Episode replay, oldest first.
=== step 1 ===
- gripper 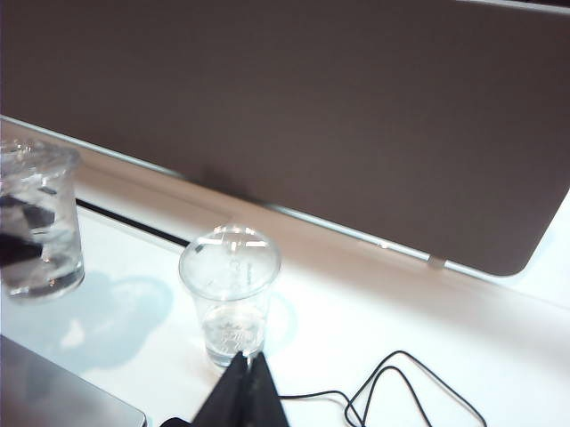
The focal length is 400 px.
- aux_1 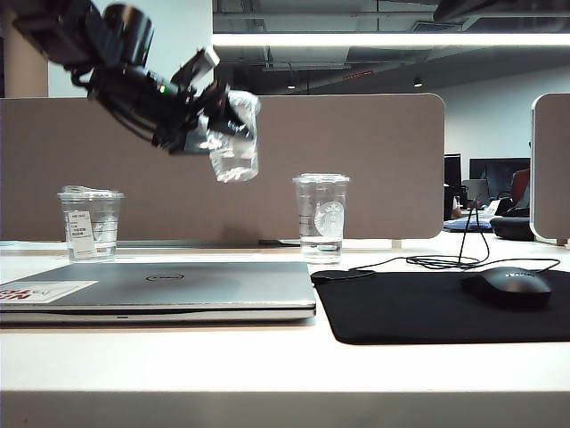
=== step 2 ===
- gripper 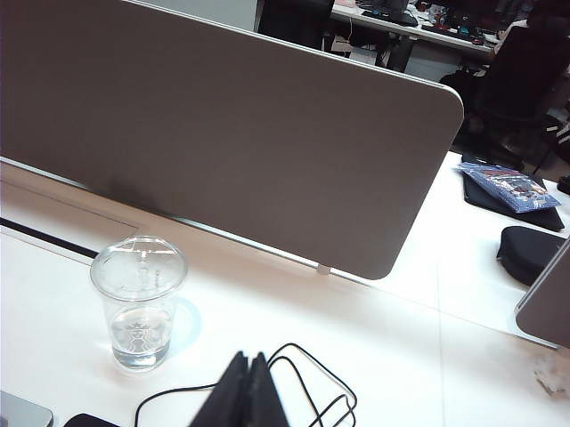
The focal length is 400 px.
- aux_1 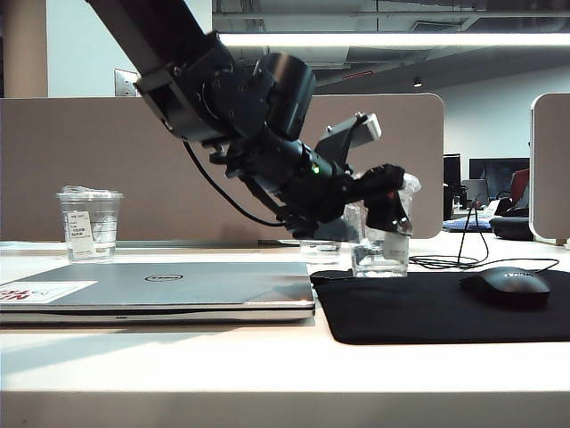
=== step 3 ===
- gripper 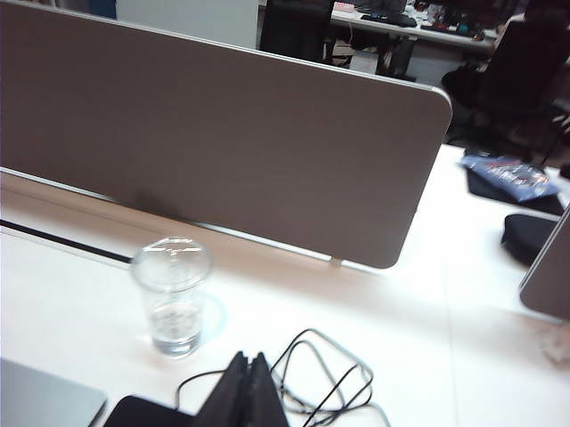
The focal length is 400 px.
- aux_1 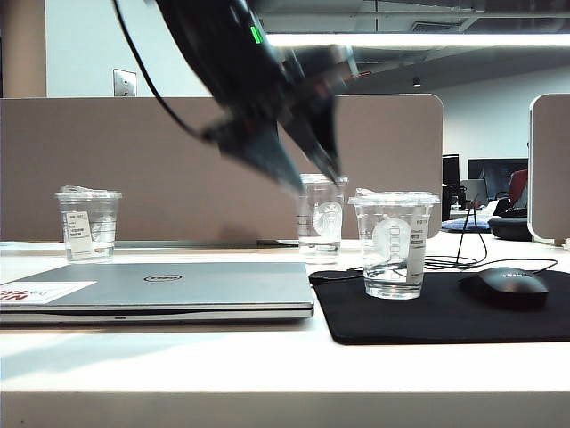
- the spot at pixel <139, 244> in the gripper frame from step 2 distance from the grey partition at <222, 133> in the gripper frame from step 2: 212mm
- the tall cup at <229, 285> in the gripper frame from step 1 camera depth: 362mm
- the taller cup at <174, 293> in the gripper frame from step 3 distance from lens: 458mm
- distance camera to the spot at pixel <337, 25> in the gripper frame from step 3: 3113mm
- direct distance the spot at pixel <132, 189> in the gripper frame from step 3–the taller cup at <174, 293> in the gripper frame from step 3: 374mm
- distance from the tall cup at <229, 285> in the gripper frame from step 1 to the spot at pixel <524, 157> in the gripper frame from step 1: 338mm
